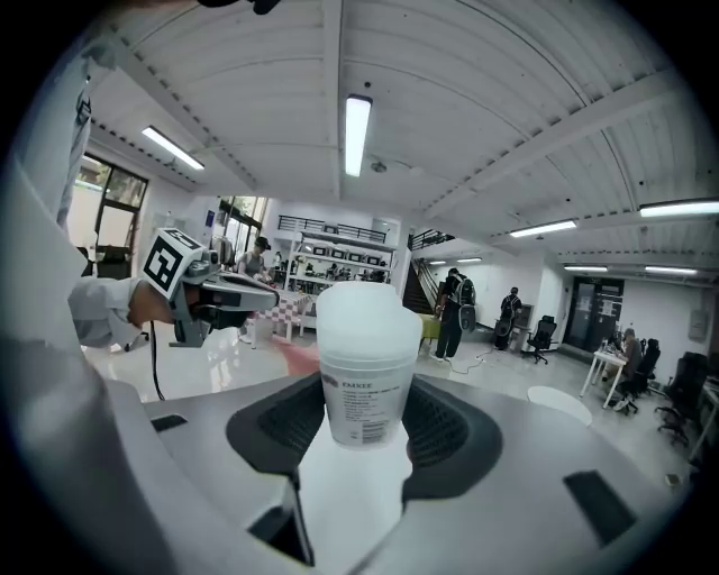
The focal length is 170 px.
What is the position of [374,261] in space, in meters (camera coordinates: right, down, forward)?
(0.217, -0.576, 3.306)

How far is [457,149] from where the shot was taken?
5.224 ft

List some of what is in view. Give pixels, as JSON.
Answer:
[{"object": "cotton swab container", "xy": [363, 371]}, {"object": "domed lid", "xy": [365, 311]}]

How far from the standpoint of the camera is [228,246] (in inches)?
190.99

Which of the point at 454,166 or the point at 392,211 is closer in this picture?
the point at 454,166

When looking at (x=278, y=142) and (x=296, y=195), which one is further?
(x=296, y=195)

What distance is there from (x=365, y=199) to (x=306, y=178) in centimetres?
134.2

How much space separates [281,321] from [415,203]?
3.385 meters

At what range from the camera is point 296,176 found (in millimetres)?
2895

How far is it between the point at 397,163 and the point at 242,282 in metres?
2.769

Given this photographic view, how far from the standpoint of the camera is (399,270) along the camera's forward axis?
11.886 feet

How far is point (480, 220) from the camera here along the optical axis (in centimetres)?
326.3

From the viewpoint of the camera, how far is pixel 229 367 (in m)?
1.638

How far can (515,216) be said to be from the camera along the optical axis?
100.14 inches

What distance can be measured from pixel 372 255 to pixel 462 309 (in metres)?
1.882

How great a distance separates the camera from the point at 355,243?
130.70 inches

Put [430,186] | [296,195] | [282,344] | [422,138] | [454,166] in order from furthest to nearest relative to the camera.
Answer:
[296,195] > [430,186] > [454,166] > [422,138] > [282,344]

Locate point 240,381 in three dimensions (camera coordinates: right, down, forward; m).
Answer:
(-1.351, 1.002, 1.511)
